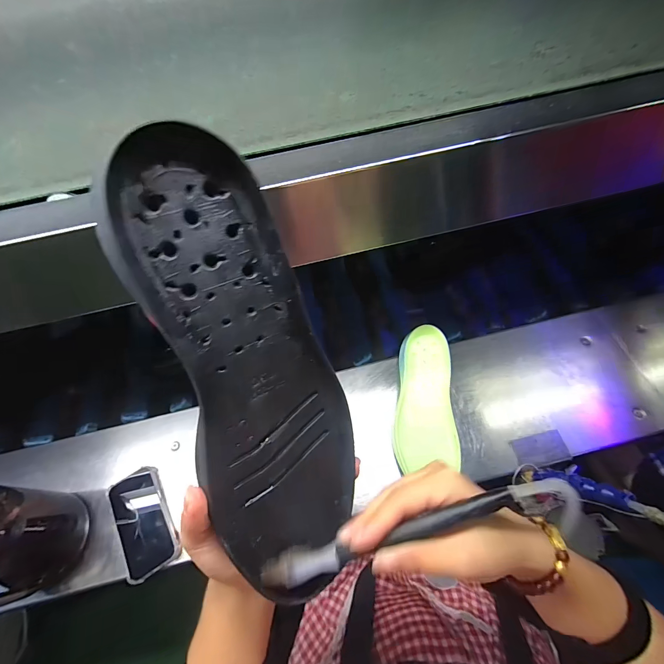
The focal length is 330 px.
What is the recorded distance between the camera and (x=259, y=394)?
0.742 ft

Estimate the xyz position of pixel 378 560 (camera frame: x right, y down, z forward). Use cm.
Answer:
(2.9, 14.6, 21.1)

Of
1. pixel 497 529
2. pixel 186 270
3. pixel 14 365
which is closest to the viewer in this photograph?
pixel 186 270

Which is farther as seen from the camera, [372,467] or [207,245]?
[372,467]

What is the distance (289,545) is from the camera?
0.24m

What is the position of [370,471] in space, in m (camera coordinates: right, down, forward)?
(0.066, 0.238, 0.564)

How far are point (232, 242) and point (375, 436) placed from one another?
471 mm

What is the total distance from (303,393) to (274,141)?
0.23 m

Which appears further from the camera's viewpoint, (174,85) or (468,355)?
(468,355)

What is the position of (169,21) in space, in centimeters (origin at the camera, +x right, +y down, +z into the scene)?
(-22.4, -42.6, 45.6)

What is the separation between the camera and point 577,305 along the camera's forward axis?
0.73m

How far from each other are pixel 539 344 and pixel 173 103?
687 mm

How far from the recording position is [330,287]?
781 mm

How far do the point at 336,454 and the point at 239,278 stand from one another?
0.506 ft

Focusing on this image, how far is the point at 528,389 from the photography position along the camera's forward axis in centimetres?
59.8

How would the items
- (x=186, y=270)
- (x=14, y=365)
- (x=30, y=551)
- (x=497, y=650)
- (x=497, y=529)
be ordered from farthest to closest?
(x=14, y=365)
(x=30, y=551)
(x=497, y=650)
(x=497, y=529)
(x=186, y=270)

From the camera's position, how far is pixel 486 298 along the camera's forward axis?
84.1 cm

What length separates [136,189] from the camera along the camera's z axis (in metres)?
0.17

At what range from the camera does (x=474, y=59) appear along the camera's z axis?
35.1cm

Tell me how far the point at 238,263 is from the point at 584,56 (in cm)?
42.0

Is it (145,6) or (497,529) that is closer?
(497,529)

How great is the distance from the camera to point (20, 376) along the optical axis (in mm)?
681

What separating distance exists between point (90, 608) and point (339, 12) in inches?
56.74
